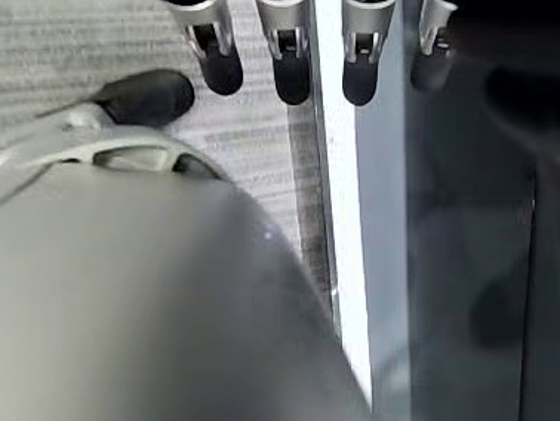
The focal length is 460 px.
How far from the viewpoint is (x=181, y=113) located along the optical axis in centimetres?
61.5

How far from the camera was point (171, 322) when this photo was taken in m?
0.127

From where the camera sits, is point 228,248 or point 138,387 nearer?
point 138,387

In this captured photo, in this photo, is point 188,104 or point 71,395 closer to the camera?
point 71,395

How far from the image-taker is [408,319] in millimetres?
638

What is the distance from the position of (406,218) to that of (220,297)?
483 mm

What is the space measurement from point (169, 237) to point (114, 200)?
0.032 meters

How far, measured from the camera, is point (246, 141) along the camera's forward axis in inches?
25.94

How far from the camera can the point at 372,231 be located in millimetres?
574

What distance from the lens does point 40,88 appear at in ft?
1.882

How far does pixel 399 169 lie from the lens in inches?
22.05

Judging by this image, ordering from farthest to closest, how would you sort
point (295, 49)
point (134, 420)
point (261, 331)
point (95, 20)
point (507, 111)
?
point (95, 20), point (295, 49), point (261, 331), point (134, 420), point (507, 111)

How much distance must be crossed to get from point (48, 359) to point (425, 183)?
52.6 centimetres

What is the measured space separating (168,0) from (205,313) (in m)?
0.083

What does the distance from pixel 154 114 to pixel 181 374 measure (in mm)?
523

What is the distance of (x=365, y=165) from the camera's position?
21.32 inches

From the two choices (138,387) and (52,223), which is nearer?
(138,387)

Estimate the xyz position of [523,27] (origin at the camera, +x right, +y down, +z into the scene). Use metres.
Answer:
(0.032, -0.024, 0.057)

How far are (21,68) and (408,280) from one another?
1.706ft

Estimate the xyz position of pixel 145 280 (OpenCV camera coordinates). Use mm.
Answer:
(-37, 20, 139)

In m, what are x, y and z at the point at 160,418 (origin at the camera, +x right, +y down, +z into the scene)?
(-0.025, 0.045, 0.106)

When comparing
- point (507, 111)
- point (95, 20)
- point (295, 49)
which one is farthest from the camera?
point (95, 20)

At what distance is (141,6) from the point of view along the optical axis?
1.883 feet
